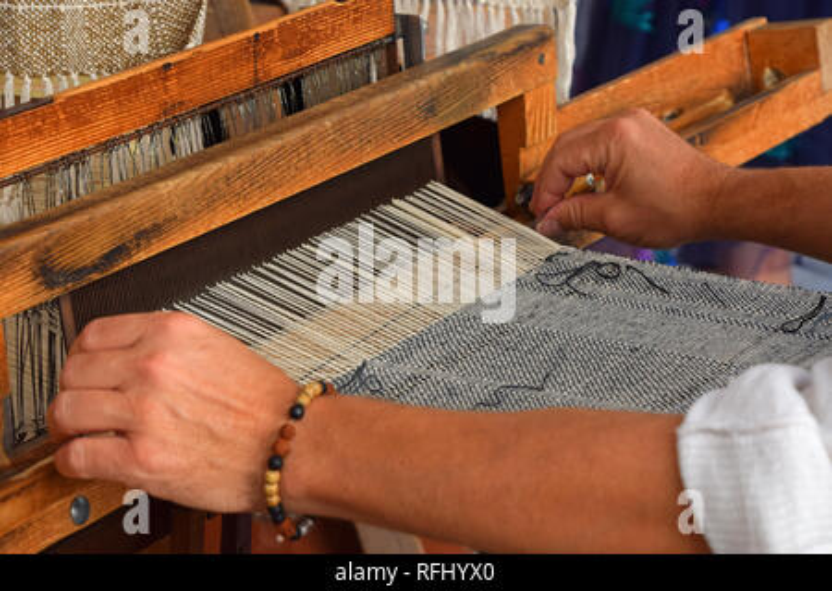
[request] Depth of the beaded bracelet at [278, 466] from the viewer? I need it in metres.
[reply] About 0.854 m
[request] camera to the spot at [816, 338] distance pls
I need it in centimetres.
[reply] About 101.7 cm
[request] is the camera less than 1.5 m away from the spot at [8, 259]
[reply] Yep
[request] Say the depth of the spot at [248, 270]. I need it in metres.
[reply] About 1.060 m
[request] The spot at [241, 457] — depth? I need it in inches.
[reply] About 33.9 in
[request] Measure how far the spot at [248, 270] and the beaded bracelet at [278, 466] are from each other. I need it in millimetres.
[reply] About 229 mm
